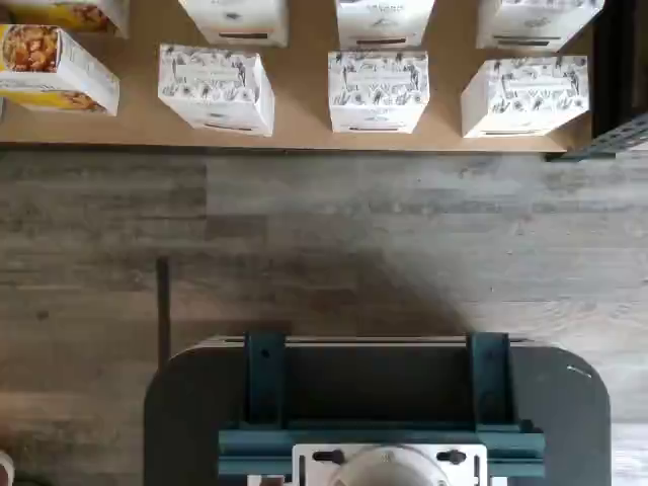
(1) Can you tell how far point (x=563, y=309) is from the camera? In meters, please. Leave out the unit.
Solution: 0.985
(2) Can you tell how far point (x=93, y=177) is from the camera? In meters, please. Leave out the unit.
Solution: 1.010
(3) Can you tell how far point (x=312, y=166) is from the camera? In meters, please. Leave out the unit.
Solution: 1.000
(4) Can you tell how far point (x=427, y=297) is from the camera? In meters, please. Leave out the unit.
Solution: 0.992
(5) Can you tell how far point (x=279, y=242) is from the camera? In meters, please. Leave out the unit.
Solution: 1.000
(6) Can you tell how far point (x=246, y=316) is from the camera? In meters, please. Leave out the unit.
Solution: 1.001
